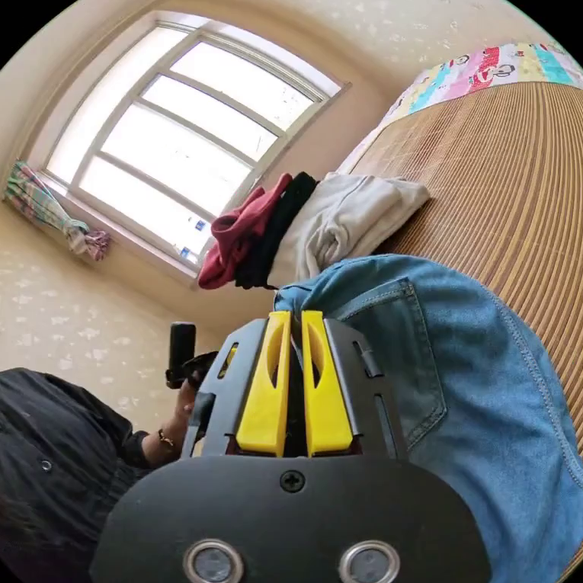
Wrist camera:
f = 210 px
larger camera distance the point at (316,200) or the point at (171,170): the point at (171,170)
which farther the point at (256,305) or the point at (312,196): the point at (256,305)
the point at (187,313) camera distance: 1.5 metres
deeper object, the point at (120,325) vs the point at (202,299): the point at (202,299)
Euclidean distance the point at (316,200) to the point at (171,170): 1.5 metres
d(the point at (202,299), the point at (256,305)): 0.4 metres
